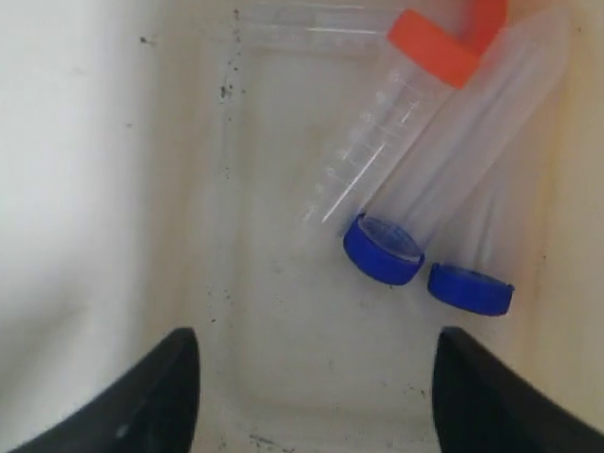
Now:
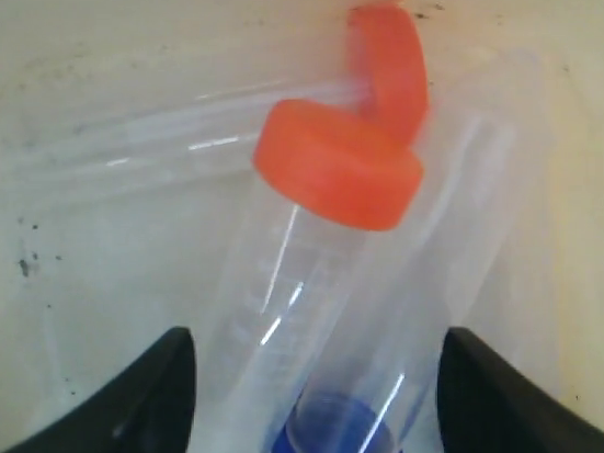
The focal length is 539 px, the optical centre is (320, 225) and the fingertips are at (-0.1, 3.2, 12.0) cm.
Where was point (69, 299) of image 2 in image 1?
[242, 120]
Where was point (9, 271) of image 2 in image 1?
[216, 90]
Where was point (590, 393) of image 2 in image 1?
[552, 256]
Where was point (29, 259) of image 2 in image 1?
[227, 87]
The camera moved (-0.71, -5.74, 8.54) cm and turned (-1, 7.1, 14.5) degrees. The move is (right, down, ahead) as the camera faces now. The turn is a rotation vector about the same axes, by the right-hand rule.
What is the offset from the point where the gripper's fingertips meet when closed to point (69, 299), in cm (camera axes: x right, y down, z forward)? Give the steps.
Same point in image 1: (242, 120)
Lens distortion: small
Corrected for the turn = (242, 120) rotated by (1, -7.1, -14.5) degrees = (146, 139)
Parallax in y = 139 - 299 = -160 px
Pixels from centre = 139 - 225 = -86 px
Depth = (focal length * move down - pixels from centre * move ahead) / parallax = (539 * (-5.74) - (-86) * 8.54) / (-160) = (-3093.86 - (-734.44)) / (-160) = -2359.42 / (-160) = 14.7 cm
Right of the camera = (x - centre x) * depth / focal length = (69 - 320) * 14.7 / 539 = -6.8 cm
Down from the camera = (y - centre y) * depth / focal length = (299 - 225) * 14.7 / 539 = 2.0 cm
Offset = (right, down, depth) - fingertips = (-6.8, 2.0, 14.7) - (-0.1, 3.2, 12.0) = (-6.7, -1.2, 2.7) cm
Between the fingers? no
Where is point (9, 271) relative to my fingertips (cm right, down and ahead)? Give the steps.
Same point in image 1: (216, 90)
Lens distortion: small
Corrected for the turn = (216, 90) rotated by (1, -7.1, -14.5) degrees = (111, 115)
Parallax in y = 115 - 271 = -156 px
Pixels from centre = 115 - 225 = -110 px
Depth = (focal length * move down - pixels from centre * move ahead) / parallax = (539 * (-5.74) - (-110) * 8.54) / (-156) = (-3093.86 - (-939.4)) / (-156) = -2154.46 / (-156) = 13.8 cm
Right of the camera = (x - centre x) * depth / focal length = (9 - 320) * 13.8 / 539 = -8.0 cm
Down from the camera = (y - centre y) * depth / focal length = (271 - 225) * 13.8 / 539 = 1.2 cm
Offset = (right, down, depth) - fingertips = (-8.0, 1.2, 13.8) - (-0.1, 3.2, 12.0) = (-7.9, -2.0, 1.8) cm
Between the fingers? no
